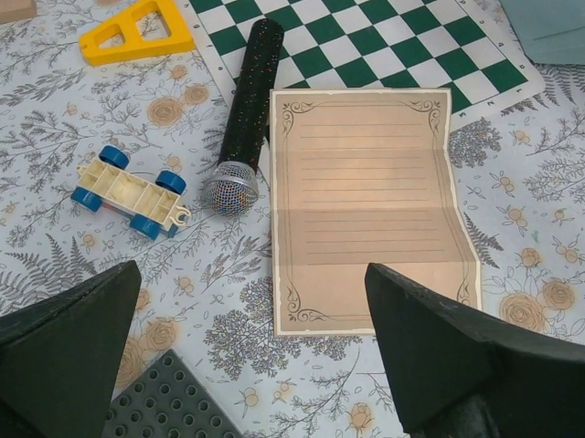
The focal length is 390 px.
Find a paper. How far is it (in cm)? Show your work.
Pixel: (364, 201)
Opposite edges: (275, 213), (456, 209)
Apparent span = √((456 − 275)² + (213 − 209)²) = 181 px
Physical span ≈ 18.1 cm
Distance = focal length × physical span / apparent span = 390 × 18.1 / 181 = 39.0 cm
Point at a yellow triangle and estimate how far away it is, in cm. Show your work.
Pixel: (137, 49)
Opposite edges: (79, 39), (184, 22)
Apparent span = √((184 − 79)² + (39 − 22)²) = 106 px
Physical span ≈ 12.5 cm
Distance = focal length × physical span / apparent span = 390 × 12.5 / 106 = 46.0 cm
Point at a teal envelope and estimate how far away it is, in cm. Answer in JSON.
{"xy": [570, 31], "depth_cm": 45.9}
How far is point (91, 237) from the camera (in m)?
0.390
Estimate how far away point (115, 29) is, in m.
0.472
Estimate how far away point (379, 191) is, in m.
0.396
